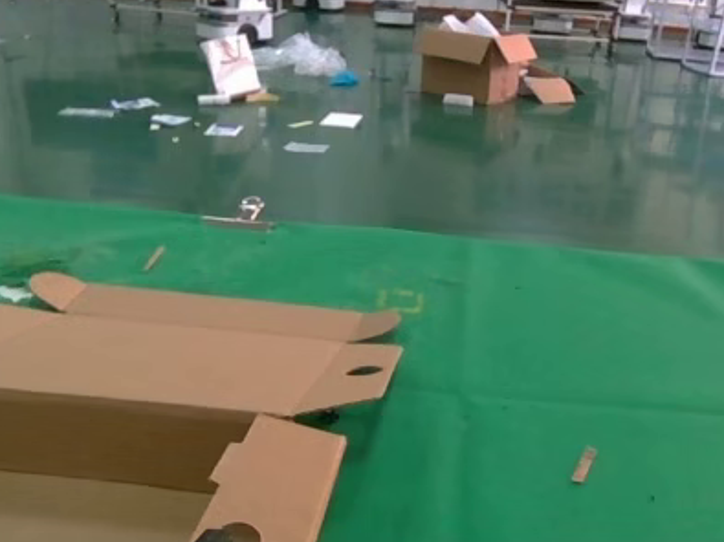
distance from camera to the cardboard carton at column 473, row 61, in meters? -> 3.894 m
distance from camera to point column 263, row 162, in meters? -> 3.169 m
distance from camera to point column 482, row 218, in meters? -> 2.710 m
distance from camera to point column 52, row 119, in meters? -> 3.552 m
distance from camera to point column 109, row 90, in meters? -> 3.996 m
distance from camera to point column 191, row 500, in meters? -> 0.425 m
